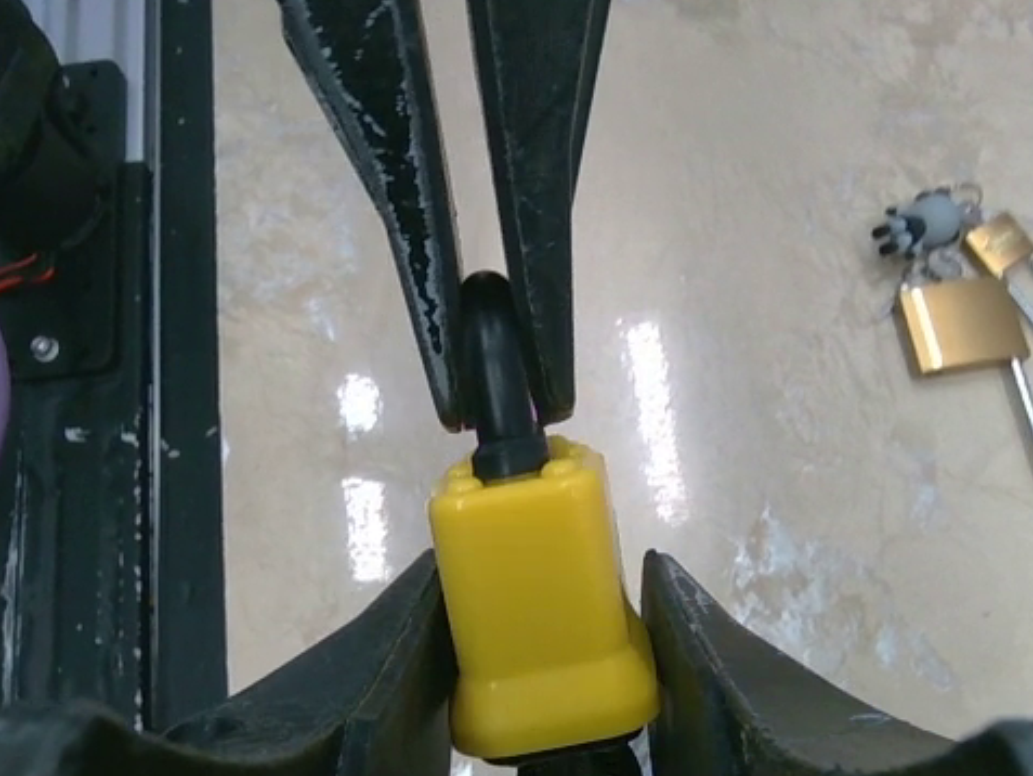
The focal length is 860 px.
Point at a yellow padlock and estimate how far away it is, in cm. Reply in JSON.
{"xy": [555, 660], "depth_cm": 11.0}
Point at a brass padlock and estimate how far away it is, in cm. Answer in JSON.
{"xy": [960, 321], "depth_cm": 42.5}
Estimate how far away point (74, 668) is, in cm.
40.5
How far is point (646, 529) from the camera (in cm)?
41.7
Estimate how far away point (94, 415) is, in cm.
44.2
